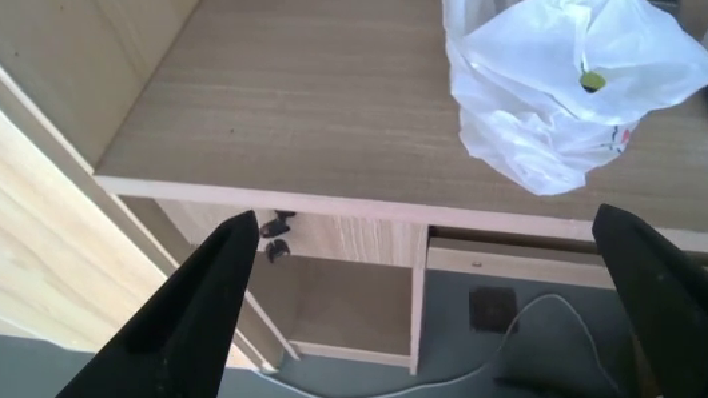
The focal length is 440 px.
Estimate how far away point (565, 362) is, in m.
0.95
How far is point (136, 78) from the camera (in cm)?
44.1
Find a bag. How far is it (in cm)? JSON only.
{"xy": [548, 128], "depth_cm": 32.7}
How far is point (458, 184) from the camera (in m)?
0.37
